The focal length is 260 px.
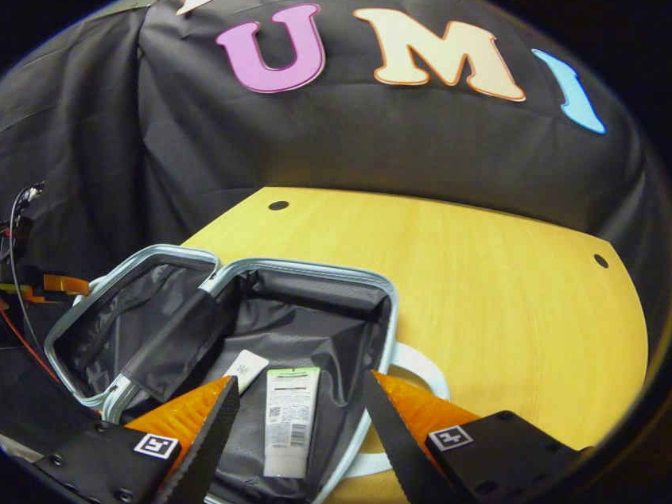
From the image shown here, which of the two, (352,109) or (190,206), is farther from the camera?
(190,206)

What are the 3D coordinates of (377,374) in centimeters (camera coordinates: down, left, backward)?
(7.9, -2.6, -13.1)

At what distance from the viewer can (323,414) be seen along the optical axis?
0.20 meters

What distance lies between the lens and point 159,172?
2.244 feet

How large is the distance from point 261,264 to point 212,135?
1.946 ft

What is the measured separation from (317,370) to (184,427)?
195 millimetres

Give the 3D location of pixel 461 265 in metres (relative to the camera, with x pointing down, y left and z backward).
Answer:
(0.022, -0.226, -0.417)

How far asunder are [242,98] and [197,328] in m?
0.66

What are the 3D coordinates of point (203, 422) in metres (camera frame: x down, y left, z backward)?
(0.080, 0.052, -0.072)

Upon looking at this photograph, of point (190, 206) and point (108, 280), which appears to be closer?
point (108, 280)

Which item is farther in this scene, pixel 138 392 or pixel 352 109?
pixel 352 109

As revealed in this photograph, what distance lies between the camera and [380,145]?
22.51 inches

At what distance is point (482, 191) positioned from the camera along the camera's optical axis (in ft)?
1.87

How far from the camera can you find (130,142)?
55.9cm

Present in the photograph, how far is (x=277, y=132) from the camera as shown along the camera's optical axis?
1.984 ft

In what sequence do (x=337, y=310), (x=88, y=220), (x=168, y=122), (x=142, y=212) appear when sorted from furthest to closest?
(x=142, y=212) → (x=168, y=122) → (x=88, y=220) → (x=337, y=310)

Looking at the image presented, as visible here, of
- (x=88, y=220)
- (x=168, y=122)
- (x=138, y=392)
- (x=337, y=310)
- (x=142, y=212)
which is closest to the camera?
(x=138, y=392)

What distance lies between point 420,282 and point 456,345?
13.1 cm

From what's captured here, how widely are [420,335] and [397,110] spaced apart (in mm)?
536

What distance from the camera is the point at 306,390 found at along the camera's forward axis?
0.22 m

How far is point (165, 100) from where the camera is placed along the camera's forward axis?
21.47 inches

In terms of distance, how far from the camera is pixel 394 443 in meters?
0.08

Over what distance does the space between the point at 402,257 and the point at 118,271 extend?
521 mm
